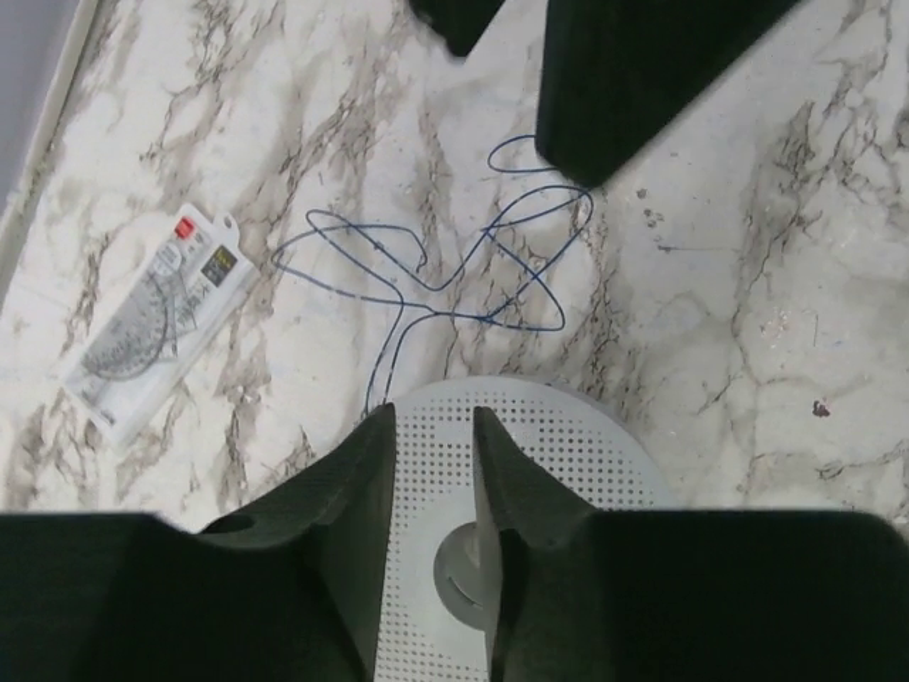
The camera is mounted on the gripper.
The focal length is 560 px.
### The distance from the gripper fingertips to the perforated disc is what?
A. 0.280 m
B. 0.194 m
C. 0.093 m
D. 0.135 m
D. 0.135 m

